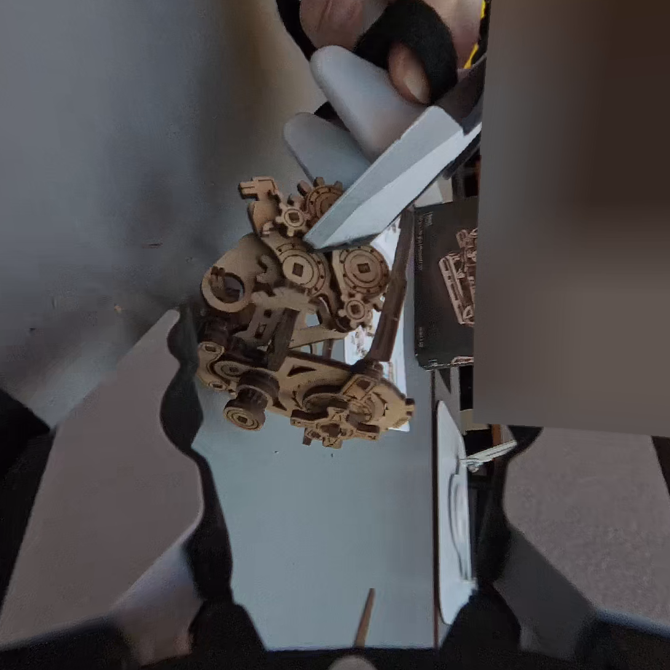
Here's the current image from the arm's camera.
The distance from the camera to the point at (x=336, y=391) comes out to 15.3 cm.
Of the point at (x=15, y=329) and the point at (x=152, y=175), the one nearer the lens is the point at (x=15, y=329).
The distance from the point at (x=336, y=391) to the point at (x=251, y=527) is 8.1 cm.
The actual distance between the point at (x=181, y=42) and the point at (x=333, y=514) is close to 23.0 cm.
